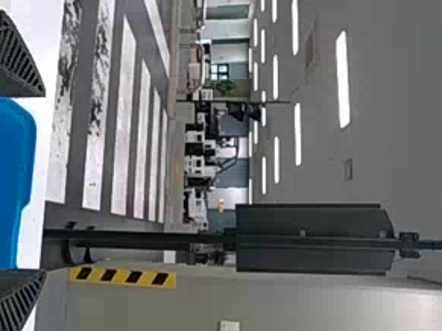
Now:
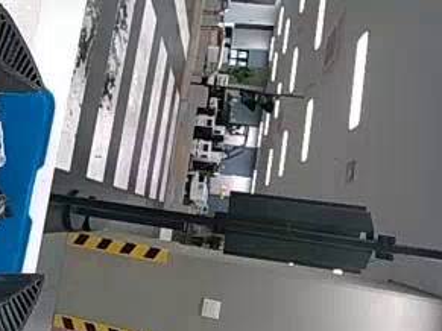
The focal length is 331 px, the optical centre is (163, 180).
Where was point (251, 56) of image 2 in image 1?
[231, 69]
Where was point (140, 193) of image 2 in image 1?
[139, 217]
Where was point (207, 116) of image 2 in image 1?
[196, 131]
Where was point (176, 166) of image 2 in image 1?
[172, 185]
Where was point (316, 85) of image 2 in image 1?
[300, 89]
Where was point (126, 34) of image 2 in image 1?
[108, 58]
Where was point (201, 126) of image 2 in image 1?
[191, 142]
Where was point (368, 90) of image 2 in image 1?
[353, 87]
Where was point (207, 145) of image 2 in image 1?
[199, 160]
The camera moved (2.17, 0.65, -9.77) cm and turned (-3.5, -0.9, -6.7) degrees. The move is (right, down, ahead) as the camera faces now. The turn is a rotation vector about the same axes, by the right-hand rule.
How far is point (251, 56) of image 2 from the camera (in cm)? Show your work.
Match in image 1: (231, 69)
Lens distortion: small
With the camera's turn undone = (231, 69) rotated by (3.5, 0.9, 6.7) degrees = (252, 55)
Shift in x = 252 - 251 = 1 px, too small to triangulate
Depth ≈ 831.9 cm
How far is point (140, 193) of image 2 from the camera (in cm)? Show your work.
Match in image 1: (139, 217)
Lens distortion: small
With the camera's turn undone = (139, 217) rotated by (3.5, 0.9, 6.7) degrees = (141, 194)
Shift in x = 141 - 140 = 1 px, too small to triangulate
Depth ≈ 472.3 cm
